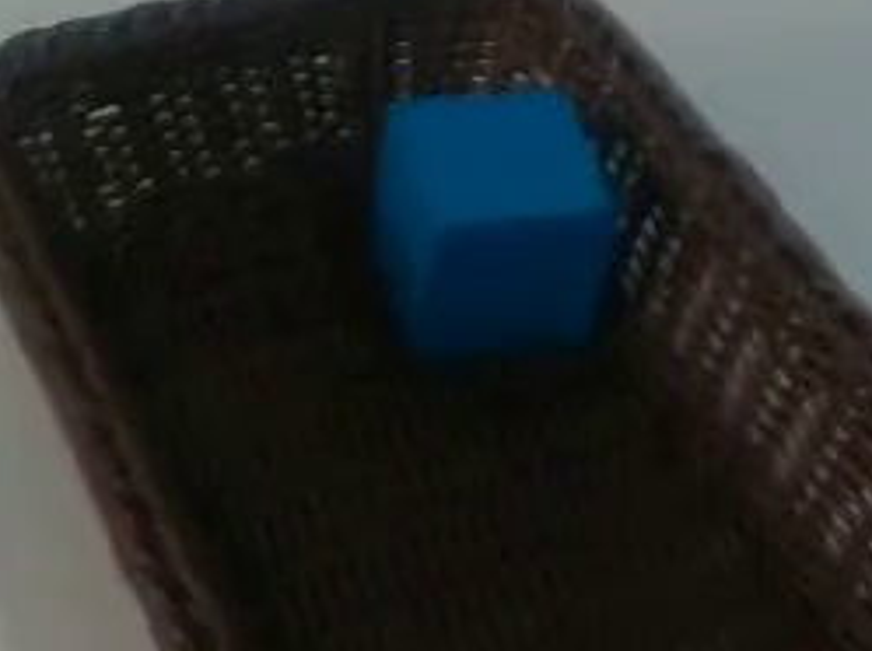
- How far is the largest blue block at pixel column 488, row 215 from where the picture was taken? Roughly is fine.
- About 54 centimetres
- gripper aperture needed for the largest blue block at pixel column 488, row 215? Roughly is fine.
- About 7 centimetres
